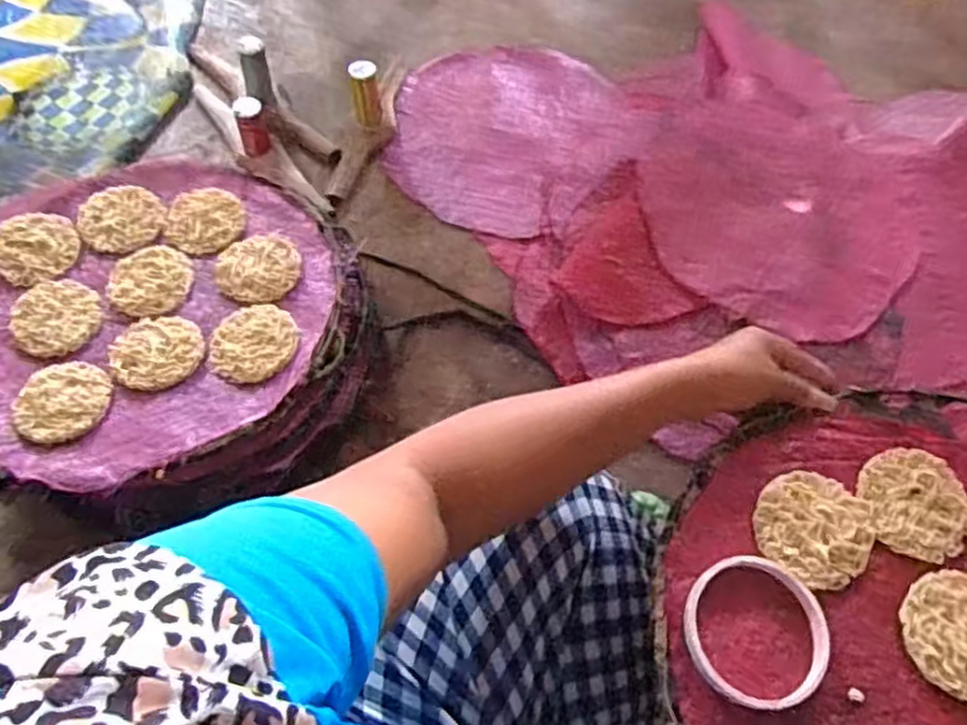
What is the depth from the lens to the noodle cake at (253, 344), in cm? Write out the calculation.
Opposite edges: (208, 344), (299, 344)
True span parallel to the image plane ~ 8.3 cm
Apparent span = 299 - 208 = 91 px
Focal length ~ 740 px
Distance = focal length * true span / apparent span = 740 * 8.3 / 91 = 67.5 cm
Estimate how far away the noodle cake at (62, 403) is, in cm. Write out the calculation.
Opposite edges: (11, 404), (110, 404)
True span parallel to the image plane ~ 8.6 cm
Apparent span = 110 - 11 = 99 px
Distance = focal length * true span / apparent span = 740 * 8.6 / 99 = 64.3 cm
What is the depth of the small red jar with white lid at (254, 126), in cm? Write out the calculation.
Opposite edges: (244, 96), (258, 157)
True span parallel to the image plane ~ 7.9 cm
Apparent span = sqrt((258 - 244)**2 + (157 - 96)**2) = 63 px
Distance = focal length * true span / apparent span = 740 * 7.9 / 63 = 92.8 cm
